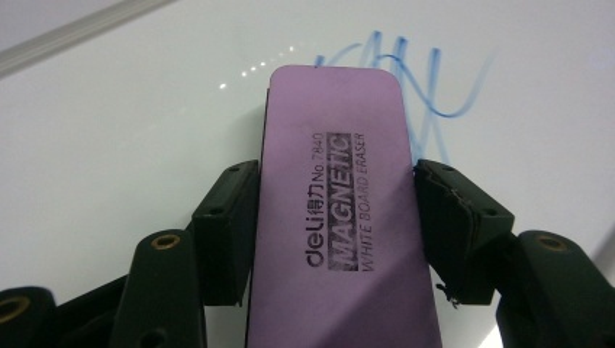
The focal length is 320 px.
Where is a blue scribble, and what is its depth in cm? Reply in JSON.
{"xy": [372, 58], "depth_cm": 16.7}
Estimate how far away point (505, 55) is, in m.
0.171
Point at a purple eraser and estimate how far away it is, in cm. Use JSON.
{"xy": [343, 295], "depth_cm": 7.7}
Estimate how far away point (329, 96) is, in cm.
10.3
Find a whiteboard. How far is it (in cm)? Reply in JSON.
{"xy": [131, 115], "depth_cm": 14.7}
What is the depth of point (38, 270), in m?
0.115
